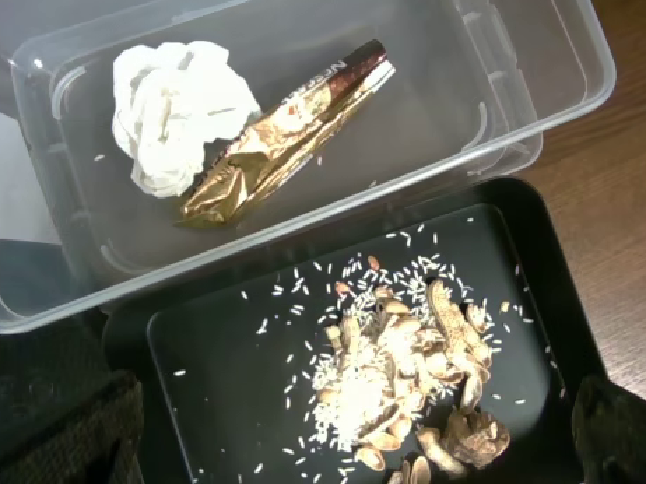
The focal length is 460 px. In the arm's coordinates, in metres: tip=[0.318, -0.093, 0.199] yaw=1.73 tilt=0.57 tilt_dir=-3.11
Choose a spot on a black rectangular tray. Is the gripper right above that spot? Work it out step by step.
Black rectangular tray: pixel (230, 427)
Going straight down, the gripper lands at: (331, 328)
Offset right in the picture ≈ -0.064 m
Offset up in the picture ≈ -0.063 m
Picture right, in the arm's axes = (cos(yaw), sin(yaw)) = (cos(1.73), sin(1.73)) = (-0.159, 0.987)
Picture up, in the arm's axes = (-sin(yaw), cos(yaw)) = (-0.987, -0.159)
Move = offset right × picture right + offset up × picture up = -0.064 × (-0.159, 0.987) + (-0.063) × (-0.987, -0.159) = (0.072, -0.053) m
Goal = tip + move = (0.318, -0.093) + (0.072, -0.053) = (0.390, -0.146) m
Length of the move = √(0.072² + (-0.053)²) = 0.089 m
Lined up (within 0.02 m)? 0.089 ≥ 0.02, so no
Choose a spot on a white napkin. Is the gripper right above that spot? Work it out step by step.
White napkin: pixel (186, 104)
Going straight down, the gripper lands at: (331, 328)
Offset right in the picture ≈ -0.087 m
Offset up in the picture ≈ 0.128 m
Picture right, in the arm's axes = (cos(yaw), sin(yaw)) = (cos(1.73), sin(1.73)) = (-0.159, 0.987)
Picture up, in the arm's axes = (-sin(yaw), cos(yaw)) = (-0.987, -0.159)
Move = offset right × picture right + offset up × picture up = -0.087 × (-0.159, 0.987) + 0.128 × (-0.987, -0.159) = (-0.113, -0.106) m
Goal = tip + move = (0.318, -0.093) + (-0.113, -0.106) = (0.205, -0.199) m
Length of the move = √((-0.113)² + (-0.106)²) = 0.155 m
Lined up (within 0.02 m)? 0.155 ≥ 0.02, so no
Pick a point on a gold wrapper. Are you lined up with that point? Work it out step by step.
Gold wrapper: pixel (280, 141)
Going straight down, the gripper lands at: (331, 328)
Offset right in the picture ≈ -0.035 m
Offset up in the picture ≈ 0.115 m
Picture right, in the arm's axes = (cos(yaw), sin(yaw)) = (cos(1.73), sin(1.73)) = (-0.159, 0.987)
Picture up, in the arm's axes = (-sin(yaw), cos(yaw)) = (-0.987, -0.159)
Move = offset right × picture right + offset up × picture up = -0.035 × (-0.159, 0.987) + 0.115 × (-0.987, -0.159) = (-0.108, -0.053) m
Goal = tip + move = (0.318, -0.093) + (-0.108, -0.053) = (0.210, -0.146) m
Length of the move = √((-0.108)² + (-0.053)²) = 0.120 m
Lined up (within 0.02 m)? 0.120 ≥ 0.02, so no
